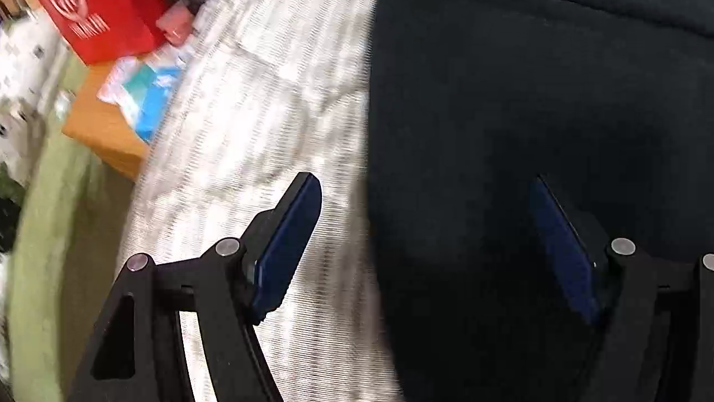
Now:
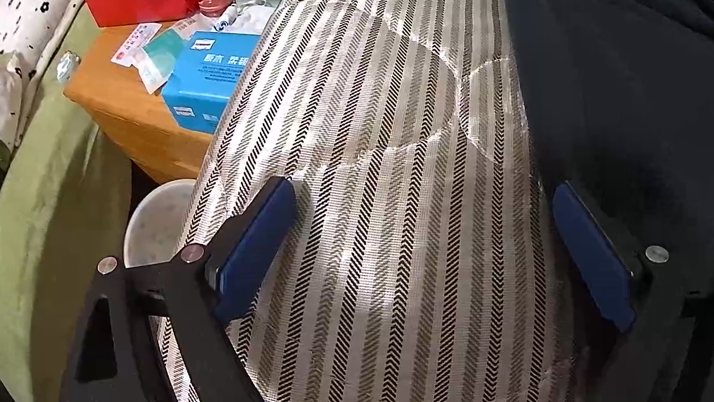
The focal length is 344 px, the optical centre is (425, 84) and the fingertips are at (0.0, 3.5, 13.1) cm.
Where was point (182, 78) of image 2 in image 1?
[148, 115]
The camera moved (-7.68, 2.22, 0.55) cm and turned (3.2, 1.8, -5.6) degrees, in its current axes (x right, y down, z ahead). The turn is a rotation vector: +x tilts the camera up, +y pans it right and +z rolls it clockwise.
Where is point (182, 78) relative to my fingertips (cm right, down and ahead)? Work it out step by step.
In image 1: (148, 115)
Lens distortion: too large to triangulate
Depth ≈ 25.5 cm
Right of the camera ≈ -22.1 cm
Down from the camera ≈ -0.5 cm
Offset = (right, down, depth) - fingertips = (-22.1, -0.5, 25.5) - (0.0, 3.5, 13.1) = (-22.1, -4.0, 12.4) cm
Between the fingers? no
